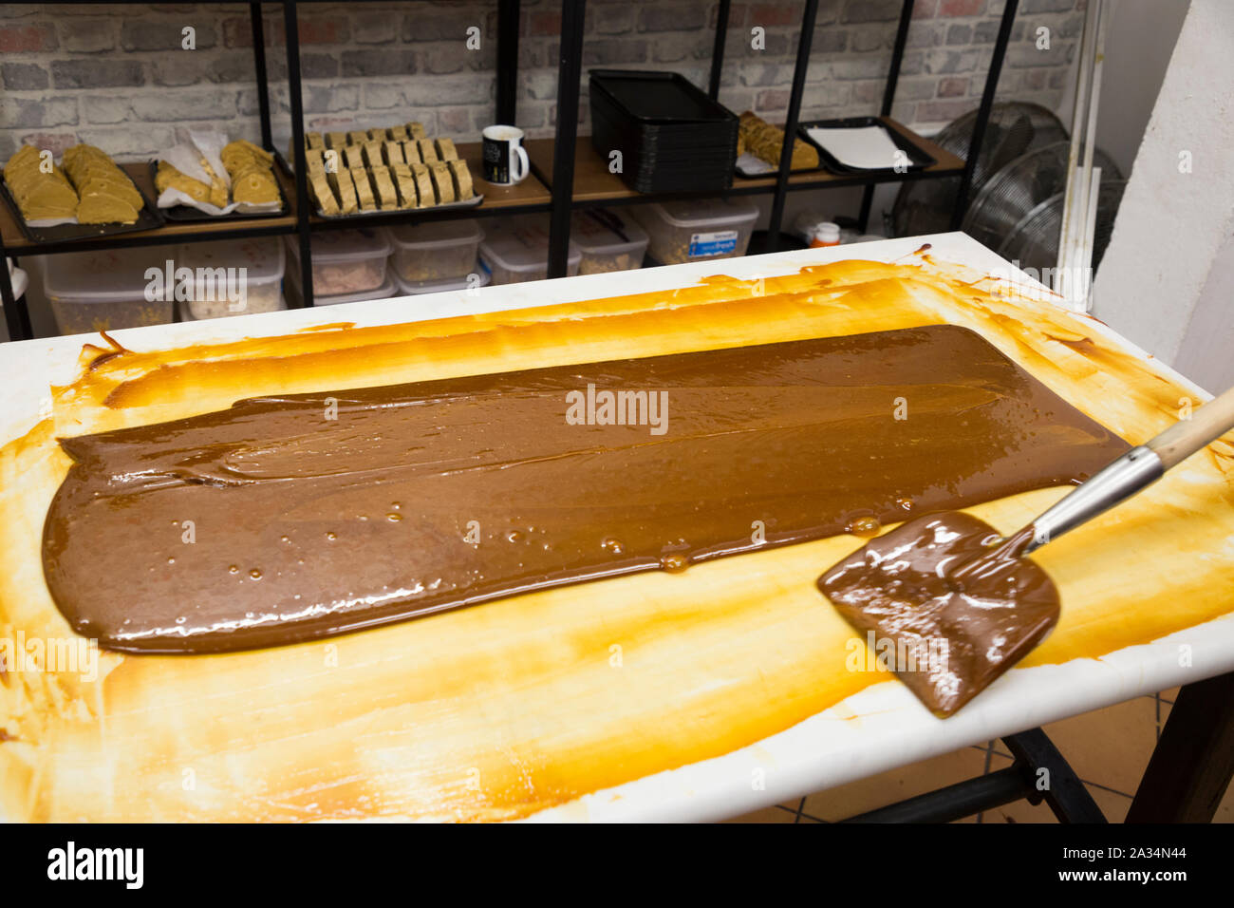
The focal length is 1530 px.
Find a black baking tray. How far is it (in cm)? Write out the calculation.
Position in the image: (663, 131)
Opposite edges: (590, 89), (732, 171)
Apparent span = √((732 − 590)² + (171 − 89)²) = 164 px
Physical span ≈ 32.6 cm
Distance = focal length × physical span ÷ apparent span = 1530 × 32.6 ÷ 164 = 304.1 cm
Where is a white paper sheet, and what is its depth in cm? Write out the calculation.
Position in the image: (858, 146)
Opposite edges: (806, 134), (900, 153)
Apparent span = √((900 − 806)² + (153 − 134)²) = 96 px
Physical span ≈ 20.9 cm
Distance = focal length × physical span ÷ apparent span = 1530 × 20.9 ÷ 96 = 333.1 cm
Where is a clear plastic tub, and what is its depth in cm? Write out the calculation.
Position in the image: (109, 288)
Opposite edges: (45, 292), (174, 286)
Apparent span = √((174 − 45)² + (292 − 286)²) = 129 px
Physical span ≈ 23.8 cm
Distance = focal length × physical span ÷ apparent span = 1530 × 23.8 ÷ 129 = 282.3 cm
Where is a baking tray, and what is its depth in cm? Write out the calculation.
Position in the image: (387, 210)
Opposite edges: (279, 165), (476, 205)
Apparent span = √((476 − 279)² + (205 − 165)²) = 201 px
Physical span ≈ 38.1 cm
Distance = focal length × physical span ÷ apparent span = 1530 × 38.1 ÷ 201 = 290.0 cm
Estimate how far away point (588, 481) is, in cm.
198.6
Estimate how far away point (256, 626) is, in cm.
180.8
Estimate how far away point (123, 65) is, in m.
2.86
